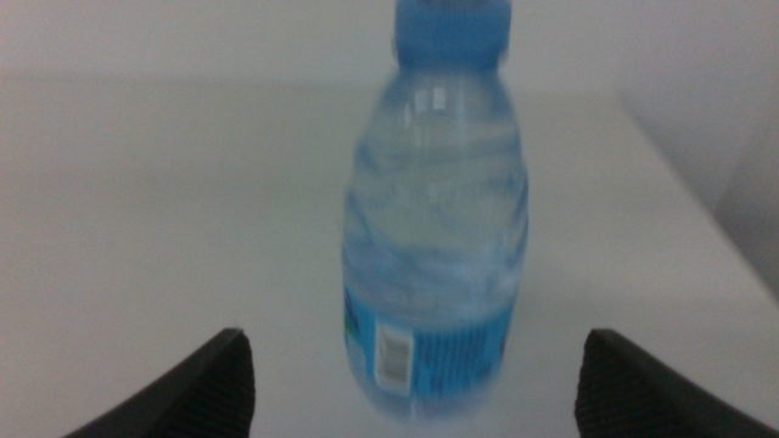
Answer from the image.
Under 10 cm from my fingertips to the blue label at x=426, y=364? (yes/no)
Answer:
yes
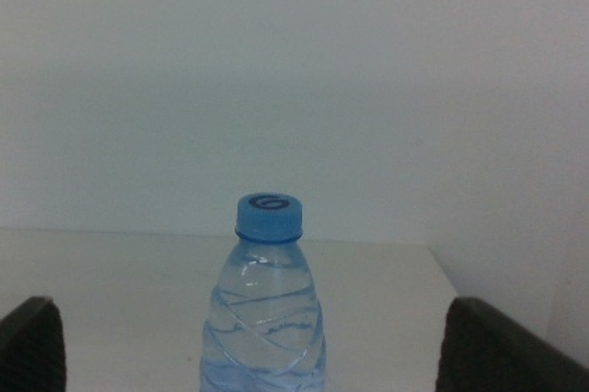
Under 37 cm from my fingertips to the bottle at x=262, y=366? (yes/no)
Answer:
yes
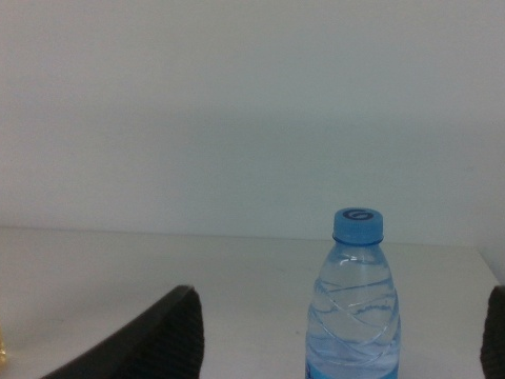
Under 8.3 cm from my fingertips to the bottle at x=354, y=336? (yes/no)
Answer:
no
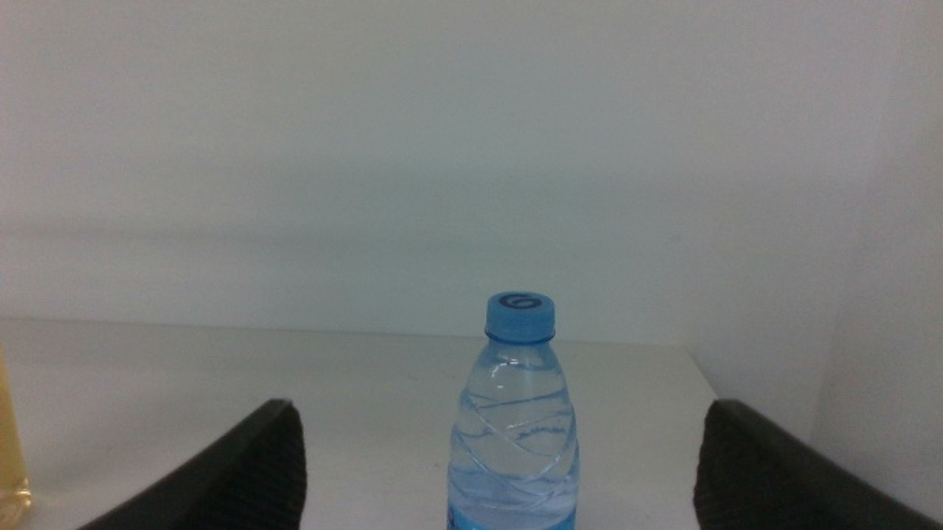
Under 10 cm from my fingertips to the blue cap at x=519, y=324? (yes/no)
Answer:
no
